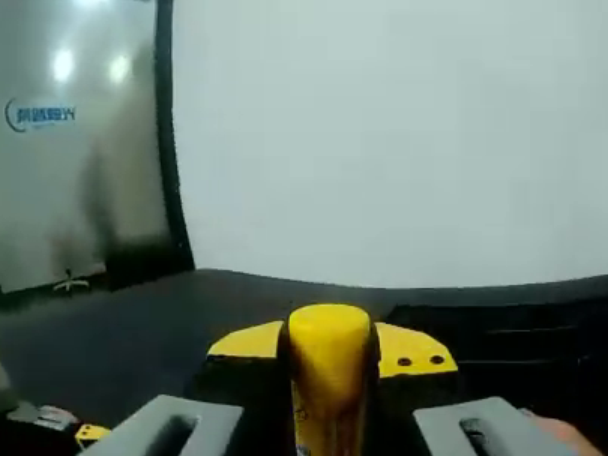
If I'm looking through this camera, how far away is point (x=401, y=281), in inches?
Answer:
about 21.3 in
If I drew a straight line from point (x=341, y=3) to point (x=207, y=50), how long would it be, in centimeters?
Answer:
about 45.6 cm
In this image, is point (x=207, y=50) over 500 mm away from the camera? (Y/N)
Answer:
Y
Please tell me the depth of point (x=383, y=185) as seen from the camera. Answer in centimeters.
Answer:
about 52.0 cm
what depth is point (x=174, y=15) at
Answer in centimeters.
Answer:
about 87.8 cm
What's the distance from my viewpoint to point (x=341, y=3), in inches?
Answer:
about 19.0 in
